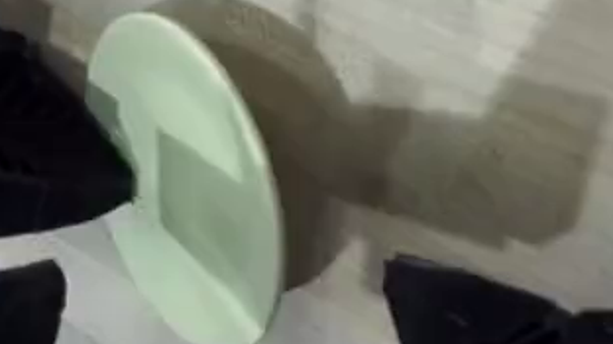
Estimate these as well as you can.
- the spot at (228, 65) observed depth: 9 inches
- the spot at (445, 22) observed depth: 8 inches
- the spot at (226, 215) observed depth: 9 inches
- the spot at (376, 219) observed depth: 10 inches
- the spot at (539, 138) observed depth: 8 inches
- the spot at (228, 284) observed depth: 9 inches
